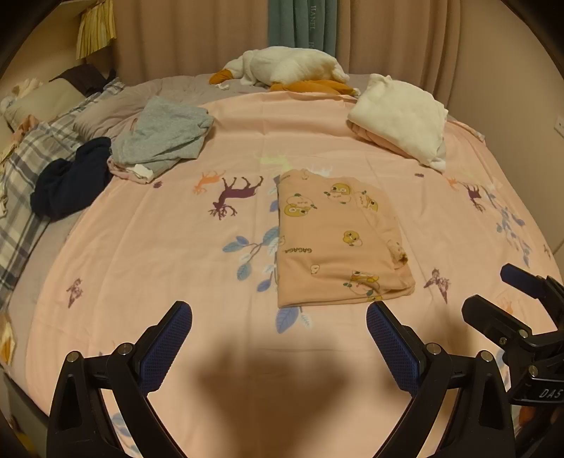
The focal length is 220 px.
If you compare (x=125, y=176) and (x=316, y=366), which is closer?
(x=316, y=366)

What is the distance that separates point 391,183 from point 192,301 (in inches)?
16.84

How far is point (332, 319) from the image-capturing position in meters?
0.239

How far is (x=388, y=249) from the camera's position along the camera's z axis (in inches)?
10.77

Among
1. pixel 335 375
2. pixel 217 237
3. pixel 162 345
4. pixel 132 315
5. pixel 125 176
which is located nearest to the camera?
pixel 162 345

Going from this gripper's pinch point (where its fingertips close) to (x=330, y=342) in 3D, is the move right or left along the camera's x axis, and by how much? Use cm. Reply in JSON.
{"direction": "right", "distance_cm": 5.5}

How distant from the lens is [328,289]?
25.6cm

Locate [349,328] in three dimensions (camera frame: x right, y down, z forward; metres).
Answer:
(0.079, 0.101, 0.230)

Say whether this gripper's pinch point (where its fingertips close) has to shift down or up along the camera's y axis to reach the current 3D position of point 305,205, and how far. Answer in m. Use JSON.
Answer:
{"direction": "up", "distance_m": 0.088}

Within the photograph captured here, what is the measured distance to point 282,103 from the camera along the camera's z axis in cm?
52.3

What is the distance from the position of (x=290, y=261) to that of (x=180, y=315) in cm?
18.4

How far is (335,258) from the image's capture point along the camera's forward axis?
0.873 feet

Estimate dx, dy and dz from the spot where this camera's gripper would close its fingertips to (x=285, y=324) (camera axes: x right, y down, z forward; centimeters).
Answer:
(0.5, 5.9, 10.7)

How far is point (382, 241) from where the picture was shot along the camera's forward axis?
28.1cm

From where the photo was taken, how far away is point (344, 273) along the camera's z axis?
0.256 m

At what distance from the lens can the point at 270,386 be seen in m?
0.190

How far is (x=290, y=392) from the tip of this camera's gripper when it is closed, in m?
0.131

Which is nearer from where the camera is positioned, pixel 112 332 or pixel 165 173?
pixel 112 332

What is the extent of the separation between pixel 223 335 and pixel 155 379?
17.4cm

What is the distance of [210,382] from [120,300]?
18.0 centimetres

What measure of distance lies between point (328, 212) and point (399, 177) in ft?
0.808

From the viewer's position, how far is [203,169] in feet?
1.444

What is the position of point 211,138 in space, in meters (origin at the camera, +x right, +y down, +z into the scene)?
(-0.196, -0.289, 0.539)

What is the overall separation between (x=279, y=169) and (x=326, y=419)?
1.399 feet

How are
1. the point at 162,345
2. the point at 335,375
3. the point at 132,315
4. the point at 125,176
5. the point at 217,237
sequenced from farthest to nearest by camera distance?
1. the point at 125,176
2. the point at 217,237
3. the point at 132,315
4. the point at 335,375
5. the point at 162,345

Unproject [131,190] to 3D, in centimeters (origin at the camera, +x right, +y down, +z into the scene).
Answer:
(-34.7, -12.0, 40.7)
